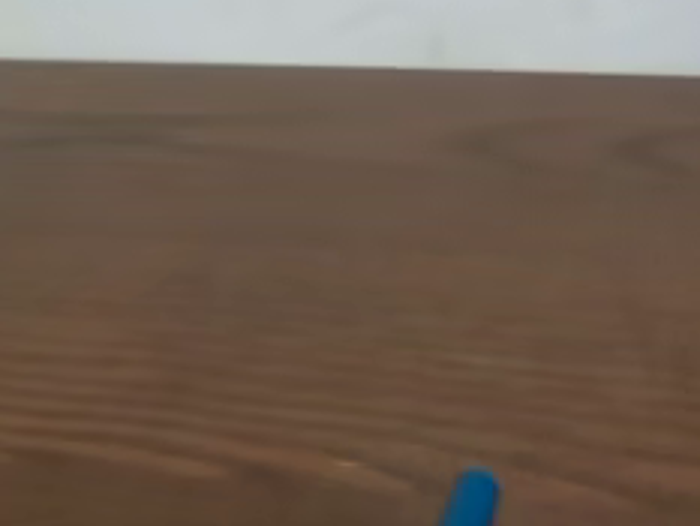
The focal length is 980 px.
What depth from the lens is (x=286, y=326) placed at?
1.337 feet

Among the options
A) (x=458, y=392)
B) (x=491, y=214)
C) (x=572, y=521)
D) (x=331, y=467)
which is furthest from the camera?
(x=491, y=214)

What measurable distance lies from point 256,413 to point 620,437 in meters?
0.131

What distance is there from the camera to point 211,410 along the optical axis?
36.6cm

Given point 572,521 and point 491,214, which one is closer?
point 572,521

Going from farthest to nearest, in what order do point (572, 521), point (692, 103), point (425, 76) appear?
point (425, 76) > point (692, 103) > point (572, 521)

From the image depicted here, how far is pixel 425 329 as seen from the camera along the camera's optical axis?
40.0 cm

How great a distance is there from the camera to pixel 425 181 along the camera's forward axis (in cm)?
50.0

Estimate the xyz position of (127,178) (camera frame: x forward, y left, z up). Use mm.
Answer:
(522, 116, 45)

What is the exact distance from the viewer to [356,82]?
23.89 inches

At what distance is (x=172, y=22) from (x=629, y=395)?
40.5 centimetres

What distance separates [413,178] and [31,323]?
0.653ft

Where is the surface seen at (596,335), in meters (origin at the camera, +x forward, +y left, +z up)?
(0.389, -0.099, -0.029)

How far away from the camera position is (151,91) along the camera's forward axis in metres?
0.615

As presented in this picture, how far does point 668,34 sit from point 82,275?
0.362m

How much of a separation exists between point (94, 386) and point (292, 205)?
5.81 inches

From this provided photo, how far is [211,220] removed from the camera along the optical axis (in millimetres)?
481

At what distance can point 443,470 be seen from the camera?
334mm

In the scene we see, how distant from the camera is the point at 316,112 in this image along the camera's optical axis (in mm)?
576

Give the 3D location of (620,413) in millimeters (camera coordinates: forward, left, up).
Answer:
(352, -98, -54)

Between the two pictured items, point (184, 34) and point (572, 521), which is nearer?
point (572, 521)

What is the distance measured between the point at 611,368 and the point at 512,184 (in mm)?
146

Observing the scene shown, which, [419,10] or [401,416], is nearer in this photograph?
[401,416]
